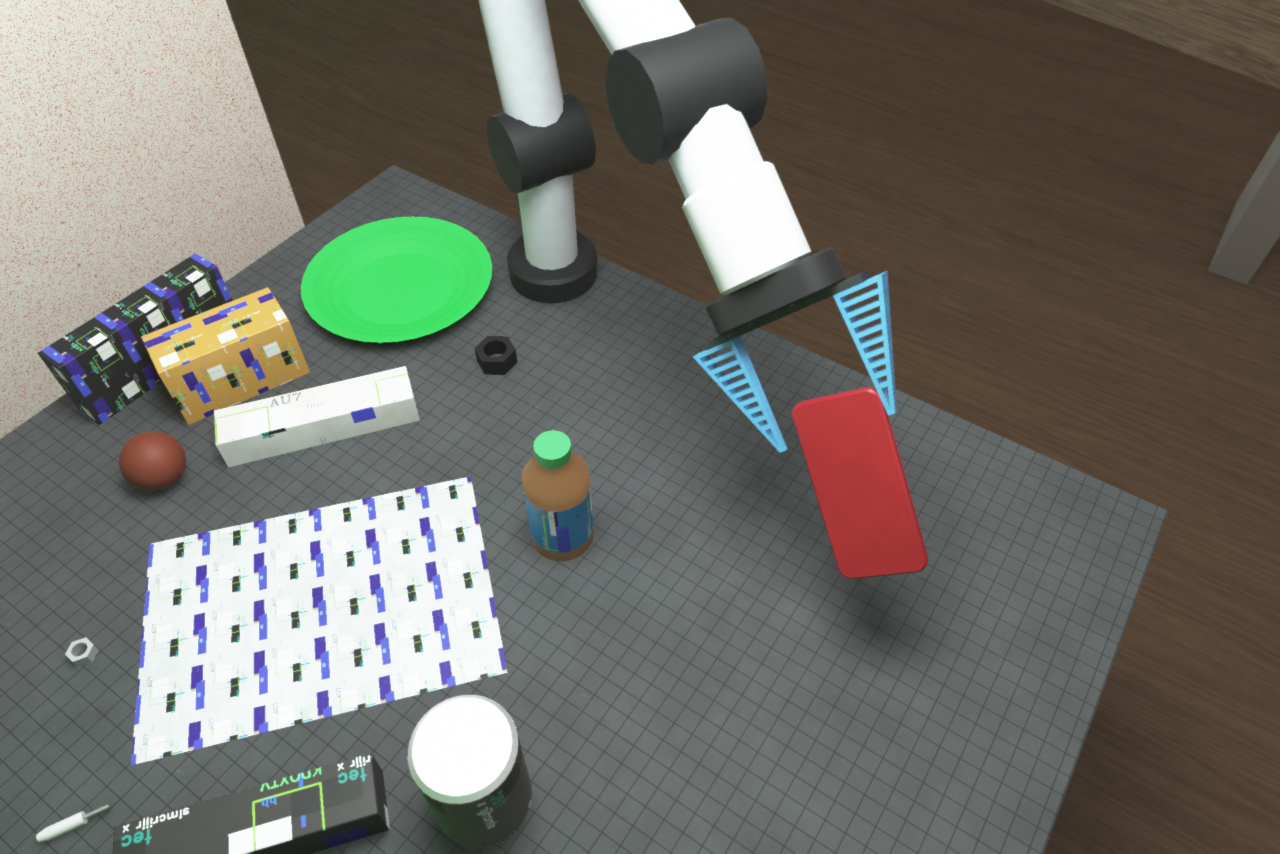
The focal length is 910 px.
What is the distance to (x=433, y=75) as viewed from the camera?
8.554ft

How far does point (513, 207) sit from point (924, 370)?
1044 mm

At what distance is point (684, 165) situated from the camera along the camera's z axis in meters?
0.633

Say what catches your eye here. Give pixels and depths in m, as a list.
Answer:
- bottle (558, 498): 0.757 m

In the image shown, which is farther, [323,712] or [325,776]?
[323,712]

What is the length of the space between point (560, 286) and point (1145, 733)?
1.126 metres

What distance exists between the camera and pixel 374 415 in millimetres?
909

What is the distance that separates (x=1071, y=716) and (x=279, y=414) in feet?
2.494

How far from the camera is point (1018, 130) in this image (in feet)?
7.974

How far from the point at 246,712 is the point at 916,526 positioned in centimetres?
54.8

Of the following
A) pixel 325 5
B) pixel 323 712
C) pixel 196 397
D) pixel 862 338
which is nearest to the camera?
pixel 862 338

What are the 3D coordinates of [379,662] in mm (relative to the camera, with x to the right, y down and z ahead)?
(-219, 198, 767)

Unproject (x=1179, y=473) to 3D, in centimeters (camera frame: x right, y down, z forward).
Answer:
(100.9, 8.7, 170.7)

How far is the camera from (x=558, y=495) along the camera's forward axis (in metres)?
0.756

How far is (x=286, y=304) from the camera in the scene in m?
1.047

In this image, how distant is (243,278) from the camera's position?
42.34 inches

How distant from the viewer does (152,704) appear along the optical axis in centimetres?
74.4

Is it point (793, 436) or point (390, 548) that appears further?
point (793, 436)
